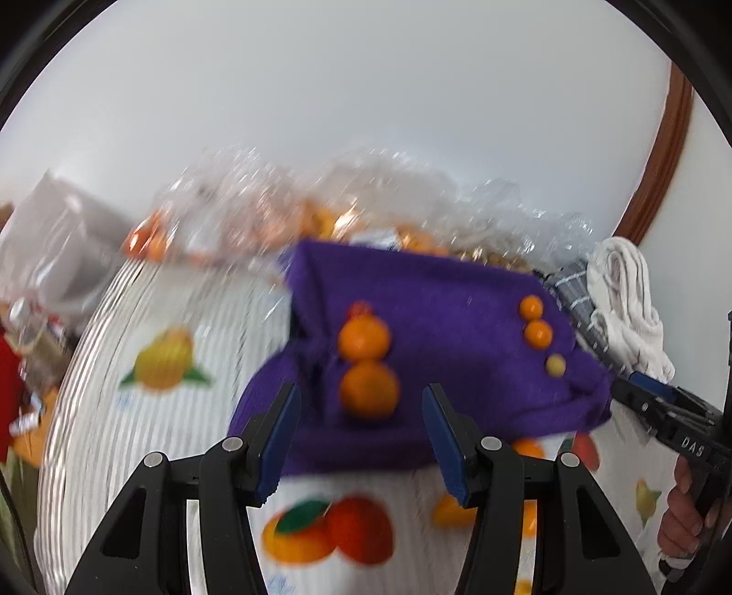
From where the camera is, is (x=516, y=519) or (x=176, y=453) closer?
(x=516, y=519)

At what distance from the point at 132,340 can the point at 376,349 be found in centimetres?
21.6

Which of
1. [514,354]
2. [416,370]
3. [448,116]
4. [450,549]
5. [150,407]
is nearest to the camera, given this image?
[450,549]

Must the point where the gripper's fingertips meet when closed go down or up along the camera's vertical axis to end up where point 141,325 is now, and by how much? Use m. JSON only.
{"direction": "up", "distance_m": 0.027}

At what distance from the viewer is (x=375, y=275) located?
0.300m

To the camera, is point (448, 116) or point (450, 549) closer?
point (450, 549)

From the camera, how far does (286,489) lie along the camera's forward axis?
15.1 centimetres

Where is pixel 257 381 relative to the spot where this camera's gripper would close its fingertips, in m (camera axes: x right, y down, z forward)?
(-0.063, 0.004, 0.029)

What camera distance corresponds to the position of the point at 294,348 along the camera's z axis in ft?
0.594

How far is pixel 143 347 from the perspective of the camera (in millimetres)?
189

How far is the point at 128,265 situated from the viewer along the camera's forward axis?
0.248m

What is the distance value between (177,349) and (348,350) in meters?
0.145

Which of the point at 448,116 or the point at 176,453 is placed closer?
the point at 176,453

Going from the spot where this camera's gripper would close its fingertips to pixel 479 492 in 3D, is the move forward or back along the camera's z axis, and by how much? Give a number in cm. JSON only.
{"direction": "back", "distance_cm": 7.0}

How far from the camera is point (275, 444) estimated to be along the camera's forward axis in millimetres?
78

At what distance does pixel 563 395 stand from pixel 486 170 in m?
0.334

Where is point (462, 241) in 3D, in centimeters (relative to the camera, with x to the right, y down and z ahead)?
(13.2, -9.9, 34.7)

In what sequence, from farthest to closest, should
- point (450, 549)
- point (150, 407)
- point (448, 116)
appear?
point (448, 116)
point (150, 407)
point (450, 549)

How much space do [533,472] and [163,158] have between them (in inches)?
18.83

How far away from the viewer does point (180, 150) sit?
0.277m

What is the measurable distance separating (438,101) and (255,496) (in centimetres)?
42.0

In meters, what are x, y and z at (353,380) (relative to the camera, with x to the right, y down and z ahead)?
(-0.005, 0.041, 0.182)

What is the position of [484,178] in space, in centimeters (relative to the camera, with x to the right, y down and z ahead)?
(19.1, -21.5, 37.2)

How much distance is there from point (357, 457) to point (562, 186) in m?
0.544

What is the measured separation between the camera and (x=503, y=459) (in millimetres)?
65

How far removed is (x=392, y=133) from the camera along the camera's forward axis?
12.36 inches

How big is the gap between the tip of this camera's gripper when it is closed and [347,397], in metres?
0.053
